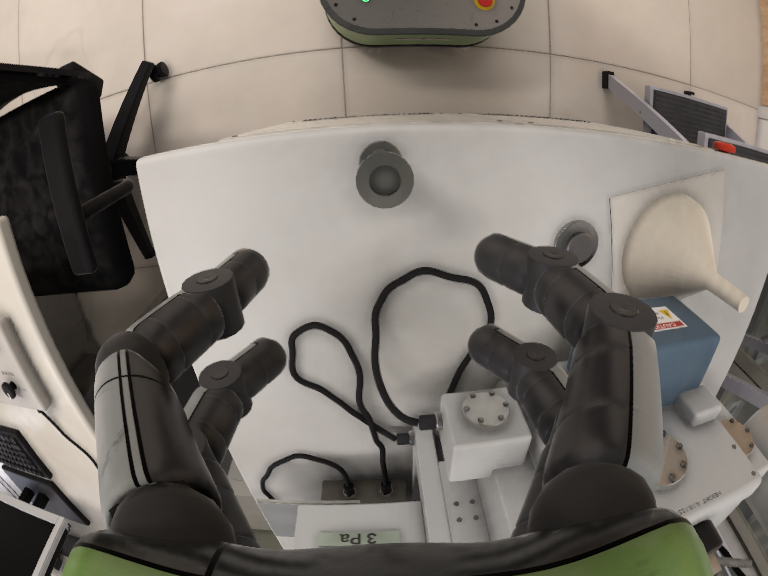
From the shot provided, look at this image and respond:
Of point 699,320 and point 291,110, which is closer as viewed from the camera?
point 699,320

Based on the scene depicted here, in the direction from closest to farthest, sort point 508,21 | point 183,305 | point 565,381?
point 183,305 < point 565,381 < point 508,21

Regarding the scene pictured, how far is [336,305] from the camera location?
0.398 m

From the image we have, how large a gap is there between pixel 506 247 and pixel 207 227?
1.062 ft

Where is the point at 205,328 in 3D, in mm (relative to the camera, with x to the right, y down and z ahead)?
(-46, 10, 91)

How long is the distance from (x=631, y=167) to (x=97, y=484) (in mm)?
1033

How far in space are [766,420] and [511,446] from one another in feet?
1.200

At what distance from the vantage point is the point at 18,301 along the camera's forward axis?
361mm

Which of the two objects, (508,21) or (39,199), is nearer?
(39,199)

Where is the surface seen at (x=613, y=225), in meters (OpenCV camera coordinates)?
(0.253, -0.069, 0.364)

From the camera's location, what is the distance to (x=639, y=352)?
6.1 centimetres

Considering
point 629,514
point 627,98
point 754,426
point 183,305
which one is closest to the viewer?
point 629,514

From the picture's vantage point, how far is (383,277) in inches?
15.18

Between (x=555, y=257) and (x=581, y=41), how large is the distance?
1197mm

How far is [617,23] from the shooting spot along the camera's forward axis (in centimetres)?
83.5

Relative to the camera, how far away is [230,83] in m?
0.913

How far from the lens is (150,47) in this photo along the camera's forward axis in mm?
830

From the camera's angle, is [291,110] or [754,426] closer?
[754,426]

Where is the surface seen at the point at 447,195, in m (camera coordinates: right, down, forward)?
(0.060, -0.087, 0.349)

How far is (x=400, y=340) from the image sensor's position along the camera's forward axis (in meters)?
0.422

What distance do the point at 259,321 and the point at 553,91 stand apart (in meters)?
1.048

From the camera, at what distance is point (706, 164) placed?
33.1cm

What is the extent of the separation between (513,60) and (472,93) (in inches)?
6.48
